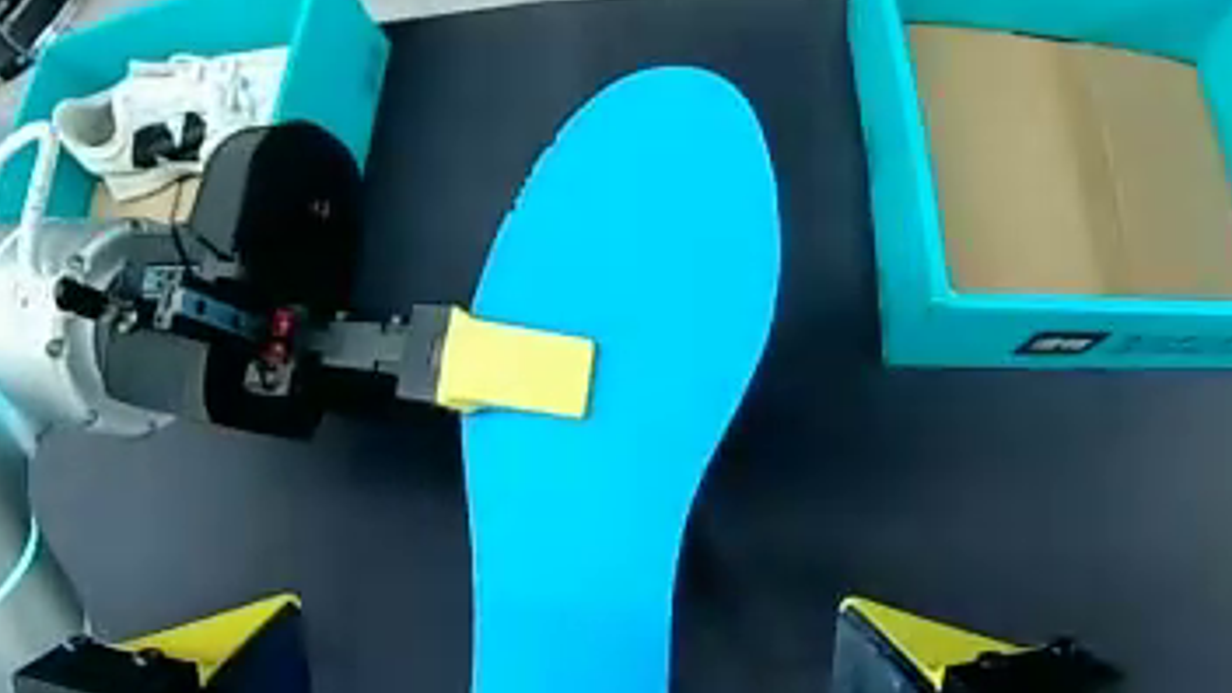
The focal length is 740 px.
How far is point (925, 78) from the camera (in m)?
0.516
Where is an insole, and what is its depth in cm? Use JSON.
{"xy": [638, 243], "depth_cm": 21.2}
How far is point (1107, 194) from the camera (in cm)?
46.2
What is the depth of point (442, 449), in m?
0.526
